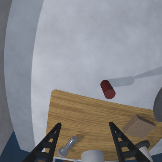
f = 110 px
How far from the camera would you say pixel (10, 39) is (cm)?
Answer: around 19.1 cm
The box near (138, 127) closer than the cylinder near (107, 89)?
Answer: no
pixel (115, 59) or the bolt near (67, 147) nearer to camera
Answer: pixel (115, 59)
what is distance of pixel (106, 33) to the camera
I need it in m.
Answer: around 0.194 m
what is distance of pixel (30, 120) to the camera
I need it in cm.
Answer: around 28.3 cm
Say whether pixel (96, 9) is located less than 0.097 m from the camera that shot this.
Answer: no
